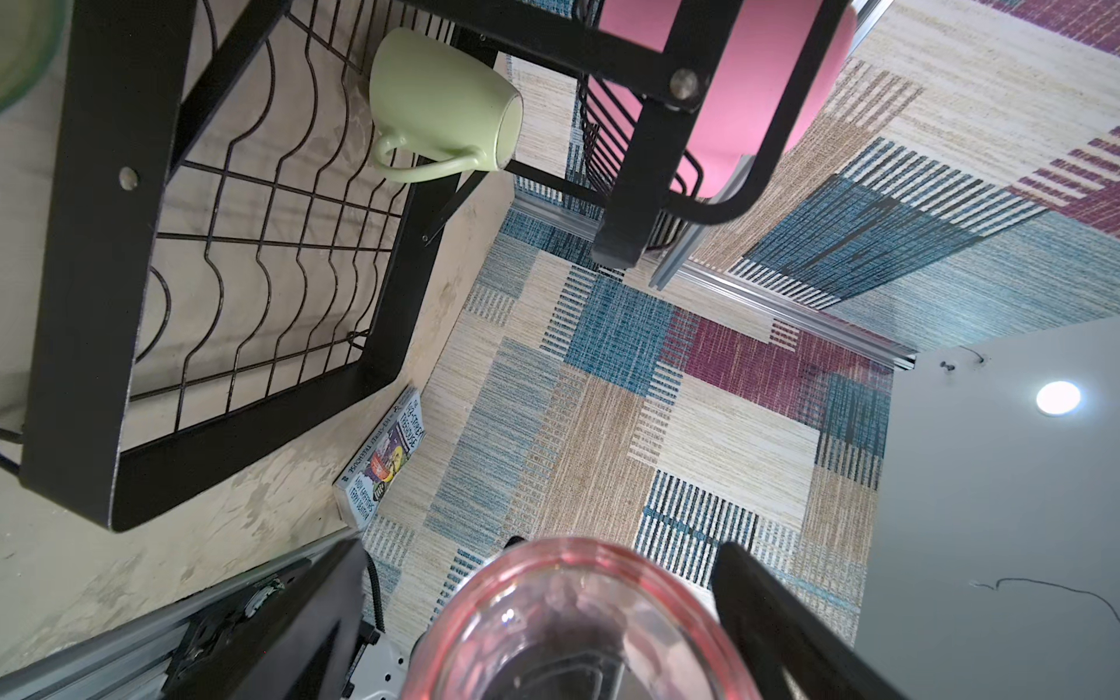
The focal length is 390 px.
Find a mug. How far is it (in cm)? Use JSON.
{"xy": [449, 110], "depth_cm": 29.3}
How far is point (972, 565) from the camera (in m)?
1.208
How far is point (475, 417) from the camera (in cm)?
83.5
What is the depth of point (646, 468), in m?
0.810
